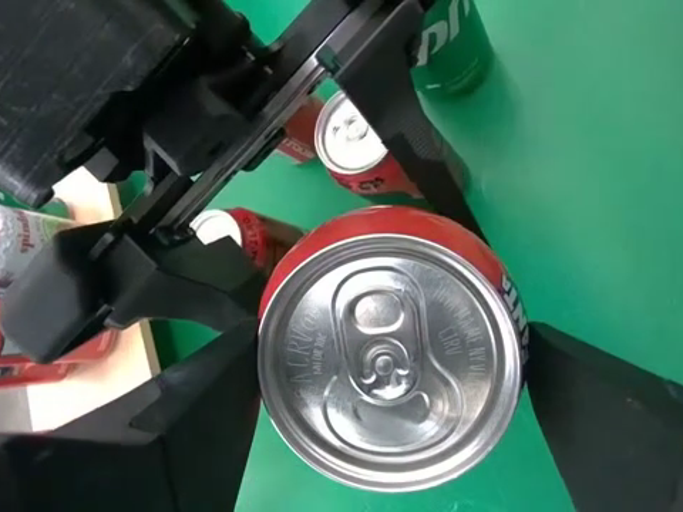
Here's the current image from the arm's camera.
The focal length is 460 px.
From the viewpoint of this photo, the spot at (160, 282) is 14 centimetres away.
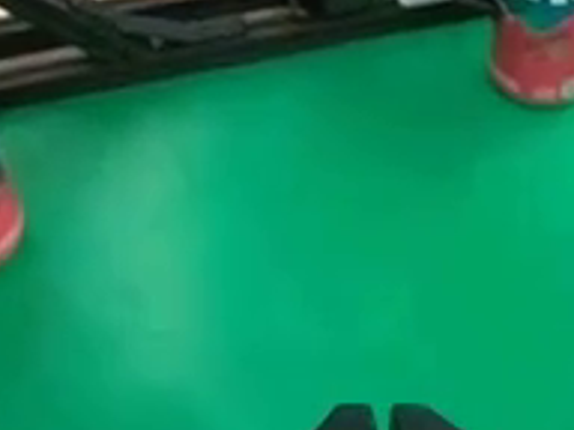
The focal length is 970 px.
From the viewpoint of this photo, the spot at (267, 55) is 63 centimetres away.
